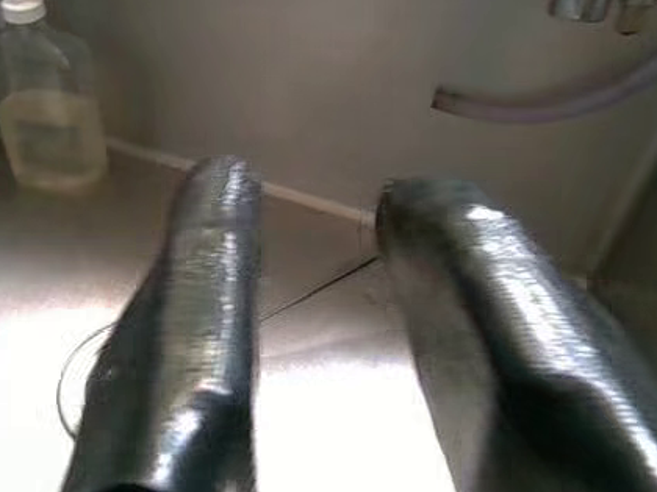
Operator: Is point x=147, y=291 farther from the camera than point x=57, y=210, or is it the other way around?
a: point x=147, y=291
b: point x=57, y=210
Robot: b
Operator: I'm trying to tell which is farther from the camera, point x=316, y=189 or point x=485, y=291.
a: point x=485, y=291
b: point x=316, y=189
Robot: b
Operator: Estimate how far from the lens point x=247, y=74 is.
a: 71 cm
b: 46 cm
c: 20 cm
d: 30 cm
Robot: b
